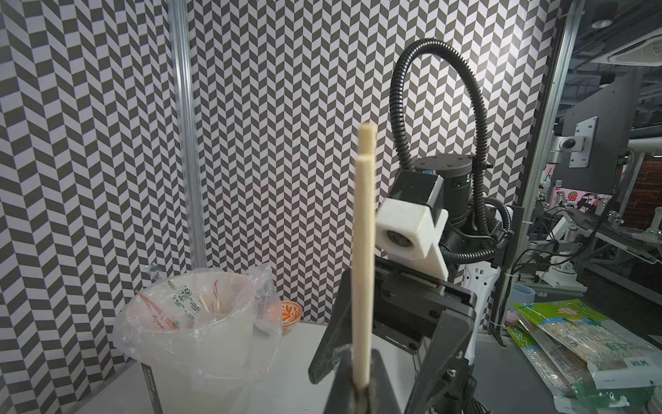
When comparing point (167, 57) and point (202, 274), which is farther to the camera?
point (167, 57)

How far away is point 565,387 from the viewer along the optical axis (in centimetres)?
48.1

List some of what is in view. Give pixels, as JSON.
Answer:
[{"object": "lined bin", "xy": [193, 325]}]

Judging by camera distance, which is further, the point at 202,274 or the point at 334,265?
the point at 334,265

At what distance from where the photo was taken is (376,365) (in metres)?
0.08

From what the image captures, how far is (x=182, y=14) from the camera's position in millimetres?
667

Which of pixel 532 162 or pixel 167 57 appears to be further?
pixel 167 57

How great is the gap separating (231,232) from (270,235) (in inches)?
5.11

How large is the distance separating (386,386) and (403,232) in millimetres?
83

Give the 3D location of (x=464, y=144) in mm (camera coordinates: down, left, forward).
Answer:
(-159, -368, 638)

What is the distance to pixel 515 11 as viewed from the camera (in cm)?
56.7

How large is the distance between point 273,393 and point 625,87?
0.95 meters

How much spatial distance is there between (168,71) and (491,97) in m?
0.84

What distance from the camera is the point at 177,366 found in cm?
34.5

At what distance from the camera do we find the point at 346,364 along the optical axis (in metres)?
0.08

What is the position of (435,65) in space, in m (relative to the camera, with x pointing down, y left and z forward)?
(-0.339, -0.271, 0.616)

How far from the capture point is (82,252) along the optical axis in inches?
19.91

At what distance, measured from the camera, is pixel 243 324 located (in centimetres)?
40.6
